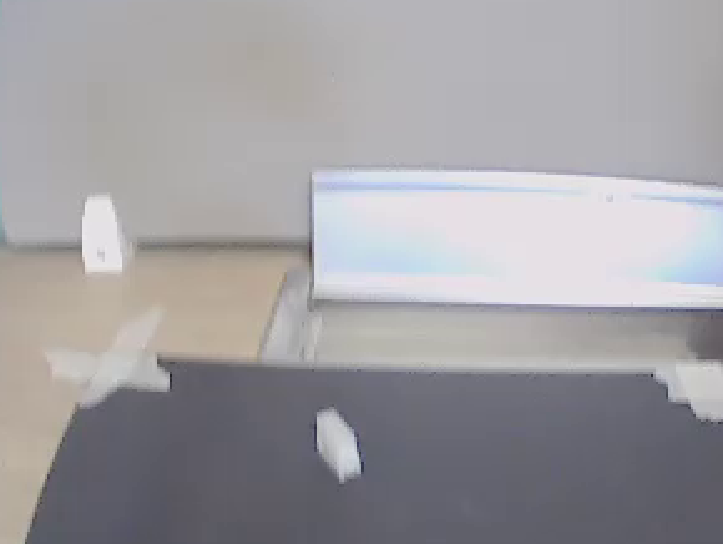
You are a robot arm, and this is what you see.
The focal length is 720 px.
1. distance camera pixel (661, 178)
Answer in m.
About 0.454 m
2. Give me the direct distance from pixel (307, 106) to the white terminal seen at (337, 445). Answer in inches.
About 9.1 in
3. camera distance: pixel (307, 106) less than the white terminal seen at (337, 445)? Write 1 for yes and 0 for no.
0
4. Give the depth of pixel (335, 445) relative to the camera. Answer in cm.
About 32.6 cm
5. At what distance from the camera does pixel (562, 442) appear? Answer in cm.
About 34.0 cm
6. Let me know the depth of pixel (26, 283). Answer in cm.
About 51.2 cm
